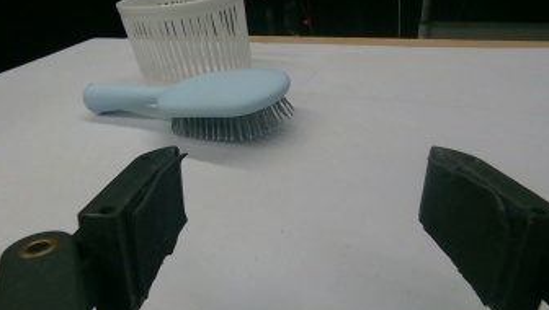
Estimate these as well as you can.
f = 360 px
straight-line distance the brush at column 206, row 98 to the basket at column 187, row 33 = 10 centimeters
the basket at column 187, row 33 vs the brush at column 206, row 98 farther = the basket
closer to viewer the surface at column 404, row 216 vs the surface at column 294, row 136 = the surface at column 404, row 216
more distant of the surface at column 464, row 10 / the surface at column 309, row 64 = the surface at column 464, row 10
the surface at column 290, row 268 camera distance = 17 centimeters
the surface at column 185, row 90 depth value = 29 centimeters
